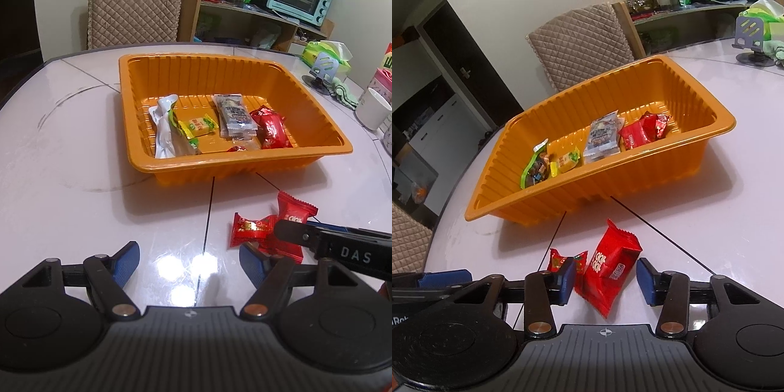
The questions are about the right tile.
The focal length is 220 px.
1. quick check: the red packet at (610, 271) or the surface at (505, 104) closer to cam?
the red packet at (610, 271)
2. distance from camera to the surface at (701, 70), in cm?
approximately 33.7 cm
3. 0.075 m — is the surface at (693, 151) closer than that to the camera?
no
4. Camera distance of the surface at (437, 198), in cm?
approximately 185.3 cm
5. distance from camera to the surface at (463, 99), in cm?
approximately 255.0 cm
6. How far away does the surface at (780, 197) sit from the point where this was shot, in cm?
approximately 14.6 cm
